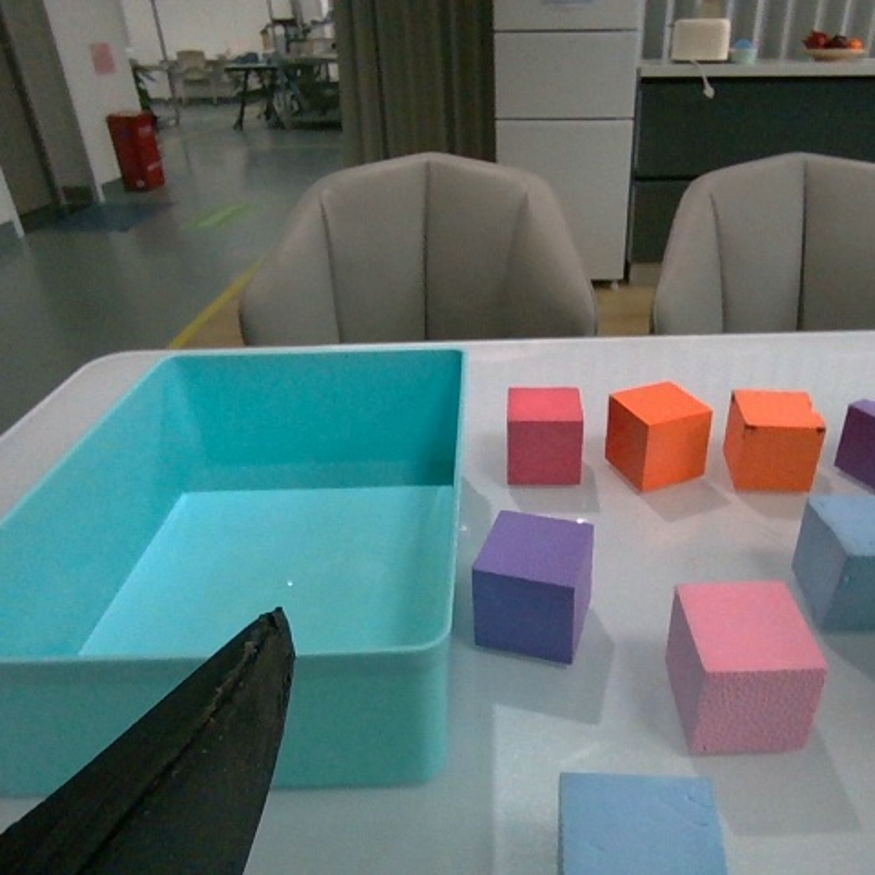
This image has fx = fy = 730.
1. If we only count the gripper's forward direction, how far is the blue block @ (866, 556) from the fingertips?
24.9 cm
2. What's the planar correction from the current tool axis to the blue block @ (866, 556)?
19.9 cm to the right and 19.1 cm down
